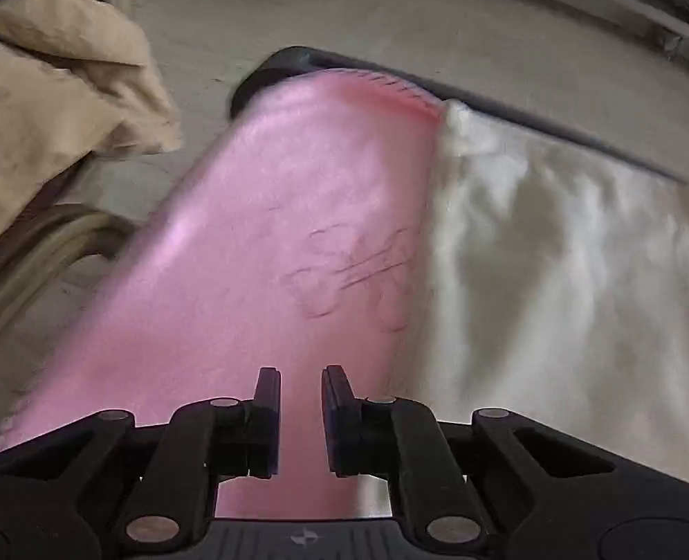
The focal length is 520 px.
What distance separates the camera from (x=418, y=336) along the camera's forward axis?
213 millimetres

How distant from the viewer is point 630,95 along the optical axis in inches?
53.24

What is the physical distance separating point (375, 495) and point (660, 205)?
265 millimetres

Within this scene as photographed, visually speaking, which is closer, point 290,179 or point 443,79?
point 290,179

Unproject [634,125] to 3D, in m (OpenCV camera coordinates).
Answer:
(0.807, -0.412, 1.217)

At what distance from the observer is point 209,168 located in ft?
0.868

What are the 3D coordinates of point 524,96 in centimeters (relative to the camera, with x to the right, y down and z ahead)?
(46.2, -45.6, 119.2)

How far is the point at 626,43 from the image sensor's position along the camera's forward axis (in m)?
1.678

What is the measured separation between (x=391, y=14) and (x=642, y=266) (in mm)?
1408

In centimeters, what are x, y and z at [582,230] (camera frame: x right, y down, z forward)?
(13.5, -2.7, 26.9)

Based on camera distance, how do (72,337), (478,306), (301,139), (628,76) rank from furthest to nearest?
(628,76) > (301,139) > (478,306) > (72,337)

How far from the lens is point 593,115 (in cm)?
120.3

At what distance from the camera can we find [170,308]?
205 millimetres

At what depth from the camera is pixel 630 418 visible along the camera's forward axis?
199mm

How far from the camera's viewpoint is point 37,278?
19.2 centimetres

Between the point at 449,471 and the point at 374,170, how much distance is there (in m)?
0.221

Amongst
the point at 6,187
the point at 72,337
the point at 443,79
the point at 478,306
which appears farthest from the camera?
the point at 443,79

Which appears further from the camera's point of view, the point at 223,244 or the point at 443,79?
the point at 443,79

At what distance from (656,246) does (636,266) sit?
3.1 cm

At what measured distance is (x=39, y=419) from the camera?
0.163m

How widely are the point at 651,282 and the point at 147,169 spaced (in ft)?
0.936

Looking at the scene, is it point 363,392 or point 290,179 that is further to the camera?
point 290,179

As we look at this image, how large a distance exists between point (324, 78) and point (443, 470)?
305mm
